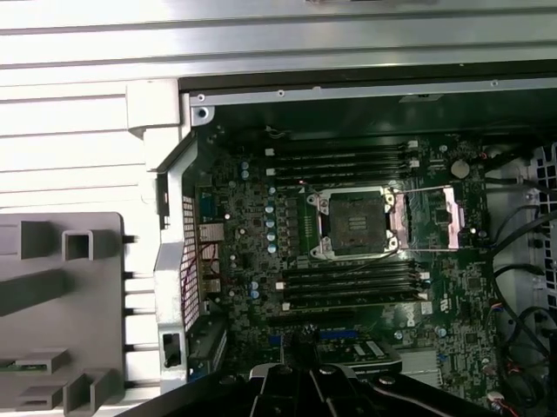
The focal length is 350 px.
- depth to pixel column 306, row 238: 36.2 centimeters
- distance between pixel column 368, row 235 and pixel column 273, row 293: 11.6 centimeters
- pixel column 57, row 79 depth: 38.0 centimeters
